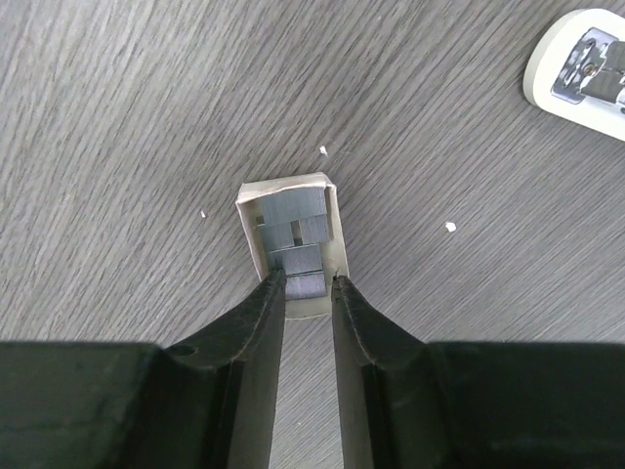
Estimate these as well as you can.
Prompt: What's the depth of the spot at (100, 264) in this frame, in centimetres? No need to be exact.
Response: 15 cm

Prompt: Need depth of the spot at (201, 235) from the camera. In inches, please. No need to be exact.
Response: 6 in

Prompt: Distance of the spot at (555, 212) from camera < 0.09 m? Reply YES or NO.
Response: NO

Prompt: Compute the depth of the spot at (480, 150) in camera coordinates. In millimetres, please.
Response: 138 mm

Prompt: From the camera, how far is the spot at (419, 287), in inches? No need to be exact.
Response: 7 in

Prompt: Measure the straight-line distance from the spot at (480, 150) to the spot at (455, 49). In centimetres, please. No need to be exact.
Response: 4 cm

